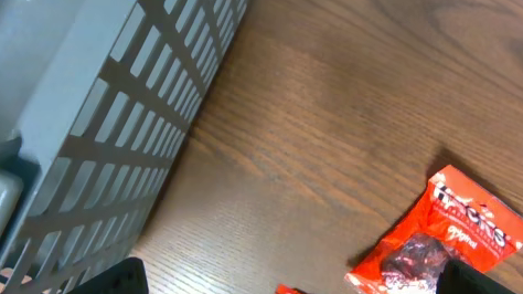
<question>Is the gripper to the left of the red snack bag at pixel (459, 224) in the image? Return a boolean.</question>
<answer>True</answer>
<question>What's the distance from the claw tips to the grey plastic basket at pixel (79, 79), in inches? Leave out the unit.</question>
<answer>3.7</answer>
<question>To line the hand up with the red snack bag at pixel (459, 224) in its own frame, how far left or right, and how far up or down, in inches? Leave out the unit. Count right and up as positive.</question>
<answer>(6.5, -5.7)</answer>
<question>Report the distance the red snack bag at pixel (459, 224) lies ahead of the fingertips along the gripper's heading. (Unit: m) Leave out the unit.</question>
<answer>0.210</answer>
